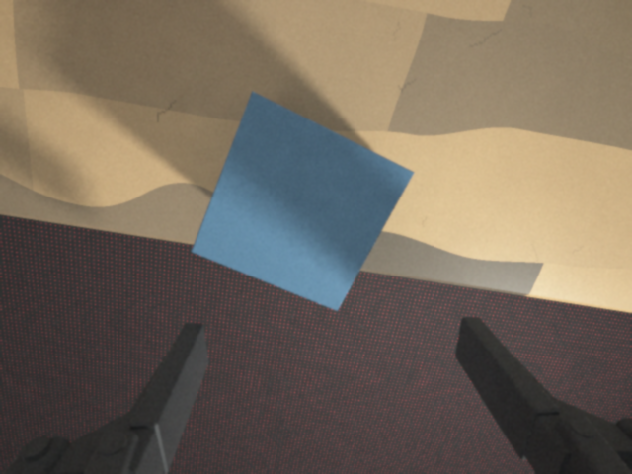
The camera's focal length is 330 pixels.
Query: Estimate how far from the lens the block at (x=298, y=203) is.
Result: 89 millimetres
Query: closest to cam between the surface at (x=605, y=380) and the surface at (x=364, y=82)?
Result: the surface at (x=364, y=82)
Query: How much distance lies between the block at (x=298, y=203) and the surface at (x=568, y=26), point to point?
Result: 118 millimetres
